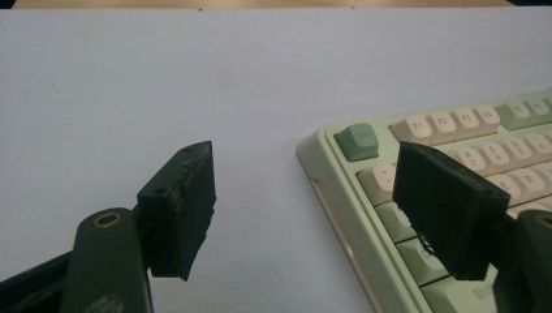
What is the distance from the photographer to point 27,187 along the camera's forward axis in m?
0.149

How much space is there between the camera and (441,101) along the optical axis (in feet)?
0.833

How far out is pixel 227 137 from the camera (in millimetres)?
191

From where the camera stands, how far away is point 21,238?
0.433 feet

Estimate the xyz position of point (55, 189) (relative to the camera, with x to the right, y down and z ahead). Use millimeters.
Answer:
(-118, 18, 150)

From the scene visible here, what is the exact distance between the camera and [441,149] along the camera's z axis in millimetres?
164

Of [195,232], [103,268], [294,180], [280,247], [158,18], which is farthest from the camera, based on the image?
[158,18]

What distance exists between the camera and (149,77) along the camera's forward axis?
0.735 ft

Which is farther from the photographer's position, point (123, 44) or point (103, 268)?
point (123, 44)

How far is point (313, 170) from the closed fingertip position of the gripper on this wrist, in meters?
0.059

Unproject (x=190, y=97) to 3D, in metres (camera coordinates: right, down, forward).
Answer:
(-0.065, -0.045, 0.214)

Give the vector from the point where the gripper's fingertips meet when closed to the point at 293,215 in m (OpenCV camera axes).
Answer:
(0.000, 0.031, 0.047)

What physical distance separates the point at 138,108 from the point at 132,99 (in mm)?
12

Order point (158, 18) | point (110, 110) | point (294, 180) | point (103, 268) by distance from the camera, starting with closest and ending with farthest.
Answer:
point (103, 268) → point (294, 180) → point (110, 110) → point (158, 18)

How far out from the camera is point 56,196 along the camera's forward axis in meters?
0.148

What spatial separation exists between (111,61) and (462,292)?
0.903 feet

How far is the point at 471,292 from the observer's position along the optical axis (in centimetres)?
11.0

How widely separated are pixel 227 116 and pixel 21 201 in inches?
4.90

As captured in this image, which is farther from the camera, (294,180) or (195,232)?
(294,180)

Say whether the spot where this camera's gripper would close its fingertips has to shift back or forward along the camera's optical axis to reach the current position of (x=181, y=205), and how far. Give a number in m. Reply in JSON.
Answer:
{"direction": "back", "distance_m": 0.039}

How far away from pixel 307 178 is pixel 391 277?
7.6cm

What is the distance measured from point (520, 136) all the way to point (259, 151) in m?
0.164

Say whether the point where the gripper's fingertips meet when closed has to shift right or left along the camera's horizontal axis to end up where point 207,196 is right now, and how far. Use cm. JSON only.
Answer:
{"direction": "left", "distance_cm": 3.2}

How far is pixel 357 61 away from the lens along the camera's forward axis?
281 mm

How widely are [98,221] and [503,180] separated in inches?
7.28

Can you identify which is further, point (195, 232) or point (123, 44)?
point (123, 44)

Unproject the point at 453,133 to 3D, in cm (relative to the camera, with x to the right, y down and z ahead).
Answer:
(10.6, -1.4, 16.7)
